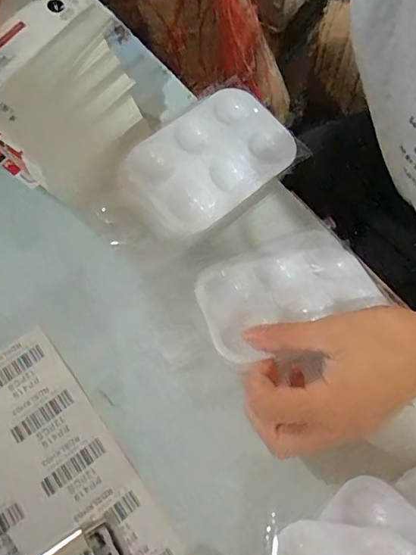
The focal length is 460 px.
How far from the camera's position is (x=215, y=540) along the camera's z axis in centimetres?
29.6

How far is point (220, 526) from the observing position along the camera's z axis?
30.0 cm

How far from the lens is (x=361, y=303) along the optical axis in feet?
1.066

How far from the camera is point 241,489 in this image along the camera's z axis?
1.010 feet

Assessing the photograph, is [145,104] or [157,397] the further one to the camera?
[145,104]

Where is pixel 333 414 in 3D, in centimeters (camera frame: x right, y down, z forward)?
(7.0, 7.7, 26.6)

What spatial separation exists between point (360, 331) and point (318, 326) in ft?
0.079

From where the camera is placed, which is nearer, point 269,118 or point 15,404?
point 15,404

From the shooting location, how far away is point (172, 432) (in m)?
0.322

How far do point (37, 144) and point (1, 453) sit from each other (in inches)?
8.22

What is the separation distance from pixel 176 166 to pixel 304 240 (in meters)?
0.117

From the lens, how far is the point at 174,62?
40.24 inches

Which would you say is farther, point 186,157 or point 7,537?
point 186,157

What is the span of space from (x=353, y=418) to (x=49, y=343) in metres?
0.215

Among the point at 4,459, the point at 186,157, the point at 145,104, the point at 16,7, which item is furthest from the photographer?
the point at 145,104

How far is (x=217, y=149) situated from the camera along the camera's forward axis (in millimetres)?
355

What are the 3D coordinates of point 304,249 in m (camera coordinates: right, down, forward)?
(0.076, -0.022, 0.362)

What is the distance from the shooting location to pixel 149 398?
0.328 m

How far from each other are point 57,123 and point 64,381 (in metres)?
0.181

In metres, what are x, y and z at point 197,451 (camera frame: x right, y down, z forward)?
(-0.007, 0.116, 0.319)

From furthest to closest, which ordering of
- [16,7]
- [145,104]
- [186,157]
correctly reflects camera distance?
1. [145,104]
2. [186,157]
3. [16,7]

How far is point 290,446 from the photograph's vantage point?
0.278m

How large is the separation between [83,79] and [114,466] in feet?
0.867
